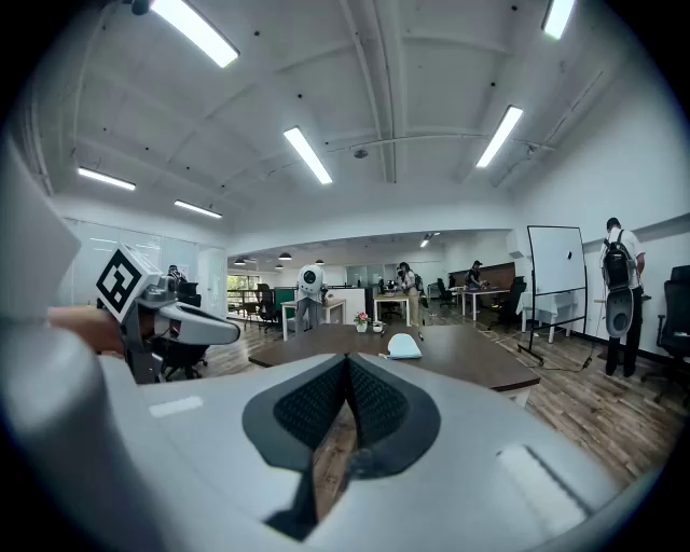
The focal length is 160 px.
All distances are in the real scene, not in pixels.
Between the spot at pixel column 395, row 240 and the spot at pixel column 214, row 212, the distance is 5.34 m.
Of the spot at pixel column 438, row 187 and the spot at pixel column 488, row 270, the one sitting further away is the spot at pixel column 488, row 270.
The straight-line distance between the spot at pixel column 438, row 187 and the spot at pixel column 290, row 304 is 3.93 m.
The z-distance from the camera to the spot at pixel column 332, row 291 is 3.59 m.
